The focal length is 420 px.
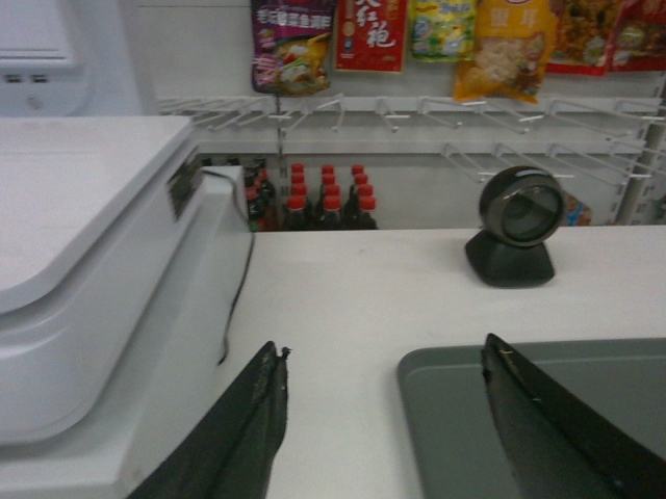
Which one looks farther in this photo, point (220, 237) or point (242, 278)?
point (242, 278)

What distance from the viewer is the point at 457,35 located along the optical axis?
880 mm

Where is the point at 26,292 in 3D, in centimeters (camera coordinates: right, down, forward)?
(-11.6, 1.3, 15.5)

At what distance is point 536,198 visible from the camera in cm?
47.3

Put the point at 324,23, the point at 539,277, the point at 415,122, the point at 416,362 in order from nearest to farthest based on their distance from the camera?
the point at 416,362
the point at 539,277
the point at 324,23
the point at 415,122

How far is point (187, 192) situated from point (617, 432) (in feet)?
1.111

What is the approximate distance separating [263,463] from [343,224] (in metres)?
0.770

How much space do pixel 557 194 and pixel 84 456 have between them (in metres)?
0.481

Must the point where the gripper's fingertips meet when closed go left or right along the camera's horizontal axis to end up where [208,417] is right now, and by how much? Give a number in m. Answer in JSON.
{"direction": "left", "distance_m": 0.032}

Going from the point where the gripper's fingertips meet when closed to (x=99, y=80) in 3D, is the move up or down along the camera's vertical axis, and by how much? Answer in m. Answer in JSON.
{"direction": "up", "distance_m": 0.194}

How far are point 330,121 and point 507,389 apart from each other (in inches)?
38.86

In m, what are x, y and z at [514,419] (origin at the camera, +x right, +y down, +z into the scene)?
(0.036, 0.033, 0.085)

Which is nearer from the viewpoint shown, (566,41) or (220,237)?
(220,237)

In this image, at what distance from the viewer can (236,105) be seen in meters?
0.970

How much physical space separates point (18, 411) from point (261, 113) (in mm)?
928

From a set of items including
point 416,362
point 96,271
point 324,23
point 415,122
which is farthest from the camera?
point 415,122

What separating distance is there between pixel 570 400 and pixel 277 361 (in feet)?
0.192

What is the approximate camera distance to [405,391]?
0.344 metres

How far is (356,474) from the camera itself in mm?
295

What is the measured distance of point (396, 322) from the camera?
444 mm

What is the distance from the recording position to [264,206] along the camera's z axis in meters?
0.953

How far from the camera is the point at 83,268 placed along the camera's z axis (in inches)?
7.56

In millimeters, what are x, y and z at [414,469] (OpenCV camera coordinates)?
(54, 152, 297)

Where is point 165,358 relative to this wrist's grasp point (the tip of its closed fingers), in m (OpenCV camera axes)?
(-0.110, 0.037, 0.144)

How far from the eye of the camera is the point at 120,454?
186 mm

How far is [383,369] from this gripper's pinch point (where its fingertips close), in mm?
296

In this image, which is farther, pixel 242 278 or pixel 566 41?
pixel 566 41
